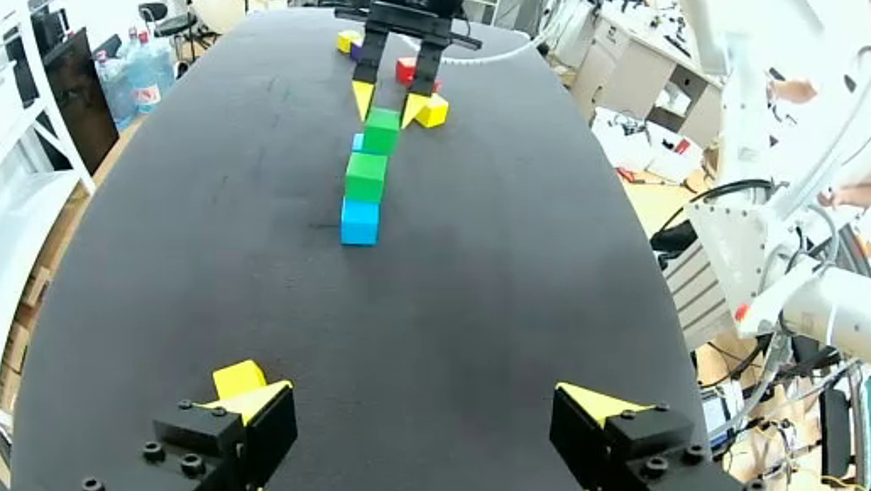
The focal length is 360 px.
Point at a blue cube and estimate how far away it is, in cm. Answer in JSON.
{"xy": [359, 226], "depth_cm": 29.2}
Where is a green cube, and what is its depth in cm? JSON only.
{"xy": [366, 173], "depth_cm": 27.8}
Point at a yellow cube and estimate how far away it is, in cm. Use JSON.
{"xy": [239, 378], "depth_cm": 20.0}
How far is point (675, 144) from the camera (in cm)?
175.7
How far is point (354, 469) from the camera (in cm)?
20.7
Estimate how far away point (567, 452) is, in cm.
8.4
